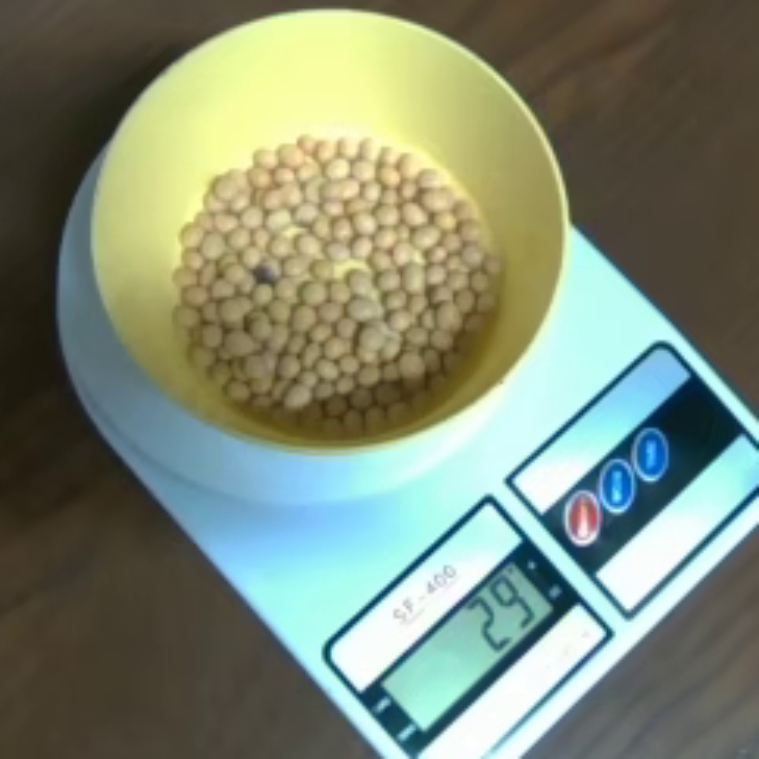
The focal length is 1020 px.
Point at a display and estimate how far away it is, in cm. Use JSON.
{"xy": [504, 607], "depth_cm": 29.7}
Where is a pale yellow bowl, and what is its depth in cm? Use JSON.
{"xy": [323, 70], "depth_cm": 28.1}
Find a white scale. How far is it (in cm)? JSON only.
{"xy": [454, 570], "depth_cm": 29.7}
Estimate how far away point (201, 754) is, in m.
0.30
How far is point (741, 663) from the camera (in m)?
0.31
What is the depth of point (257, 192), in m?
0.30
